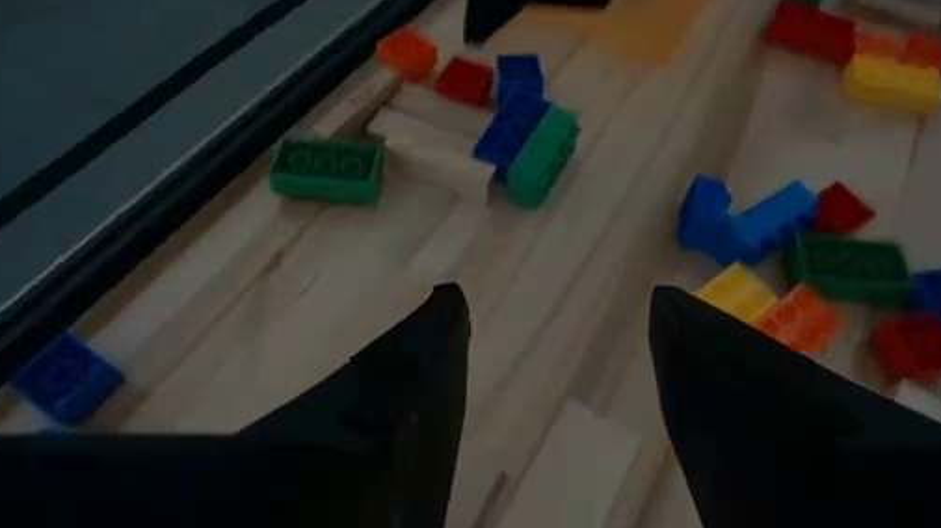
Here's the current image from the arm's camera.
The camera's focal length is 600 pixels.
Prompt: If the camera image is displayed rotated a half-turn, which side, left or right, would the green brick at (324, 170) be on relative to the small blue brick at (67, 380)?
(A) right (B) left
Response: B

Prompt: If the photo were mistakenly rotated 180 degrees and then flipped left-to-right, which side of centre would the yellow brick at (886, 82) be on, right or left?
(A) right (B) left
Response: A

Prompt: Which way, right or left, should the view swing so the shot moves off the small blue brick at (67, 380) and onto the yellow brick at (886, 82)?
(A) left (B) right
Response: B

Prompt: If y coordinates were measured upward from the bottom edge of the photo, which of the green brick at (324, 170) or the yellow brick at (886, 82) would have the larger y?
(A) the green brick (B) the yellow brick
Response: B

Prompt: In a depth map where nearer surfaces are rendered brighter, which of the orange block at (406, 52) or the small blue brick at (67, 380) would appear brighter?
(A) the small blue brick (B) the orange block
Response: A

